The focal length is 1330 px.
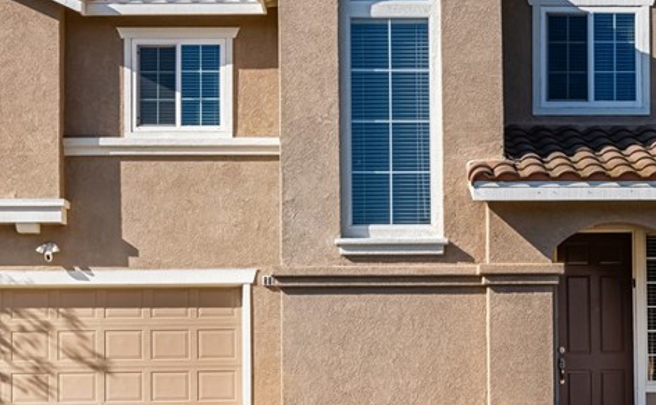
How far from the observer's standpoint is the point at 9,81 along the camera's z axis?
53.8 ft

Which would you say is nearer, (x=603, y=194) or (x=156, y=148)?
(x=603, y=194)

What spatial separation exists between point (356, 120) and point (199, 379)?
425 centimetres

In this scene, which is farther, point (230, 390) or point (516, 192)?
point (230, 390)

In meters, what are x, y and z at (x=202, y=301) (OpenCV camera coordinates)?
(-1.59, 1.25, 16.88)

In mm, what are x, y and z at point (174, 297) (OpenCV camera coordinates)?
(-1939, 1194, 16860)

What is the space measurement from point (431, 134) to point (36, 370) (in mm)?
6001

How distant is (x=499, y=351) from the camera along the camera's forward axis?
1428 centimetres

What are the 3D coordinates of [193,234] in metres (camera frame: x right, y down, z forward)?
(-1.68, 0.40, 16.74)

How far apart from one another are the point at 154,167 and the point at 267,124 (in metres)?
1.51

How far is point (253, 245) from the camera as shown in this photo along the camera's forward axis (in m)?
16.7

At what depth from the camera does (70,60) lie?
16.8 m

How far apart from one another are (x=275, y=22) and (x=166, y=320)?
158 inches

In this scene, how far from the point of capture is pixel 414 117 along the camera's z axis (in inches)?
581

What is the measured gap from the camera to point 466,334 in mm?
14491

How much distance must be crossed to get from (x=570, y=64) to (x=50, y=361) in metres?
7.49

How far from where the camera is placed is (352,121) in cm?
1476

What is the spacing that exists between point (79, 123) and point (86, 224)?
1.28 metres

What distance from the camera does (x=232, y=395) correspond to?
662 inches

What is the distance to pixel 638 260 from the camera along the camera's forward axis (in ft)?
52.2

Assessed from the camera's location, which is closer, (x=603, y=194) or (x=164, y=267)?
(x=603, y=194)
